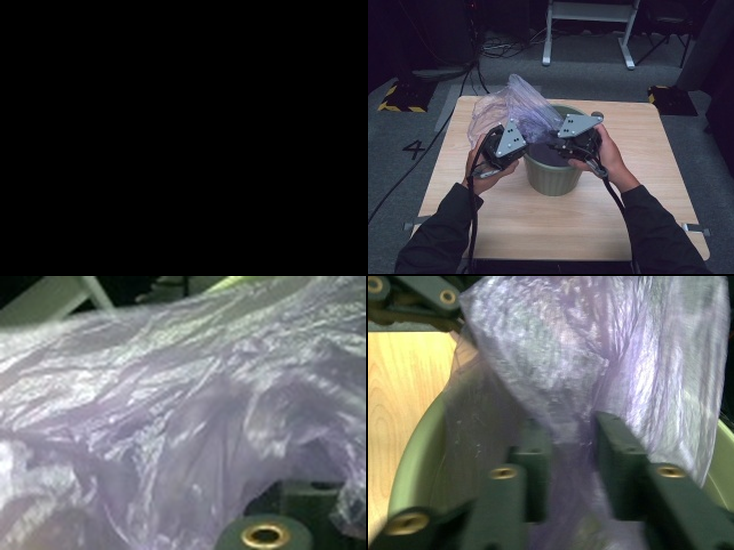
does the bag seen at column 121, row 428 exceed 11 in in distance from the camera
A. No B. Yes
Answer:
A
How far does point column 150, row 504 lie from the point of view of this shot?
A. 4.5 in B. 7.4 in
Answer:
A
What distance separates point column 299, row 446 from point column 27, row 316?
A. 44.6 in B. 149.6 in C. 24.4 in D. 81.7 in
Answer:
D
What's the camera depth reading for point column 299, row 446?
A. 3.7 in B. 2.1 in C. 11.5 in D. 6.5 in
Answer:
A
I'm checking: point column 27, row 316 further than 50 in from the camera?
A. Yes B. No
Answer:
A
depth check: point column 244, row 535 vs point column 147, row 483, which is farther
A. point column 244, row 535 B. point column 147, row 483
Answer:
B
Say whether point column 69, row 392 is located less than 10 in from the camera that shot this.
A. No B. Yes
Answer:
B
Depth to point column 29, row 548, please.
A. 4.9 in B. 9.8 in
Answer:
A
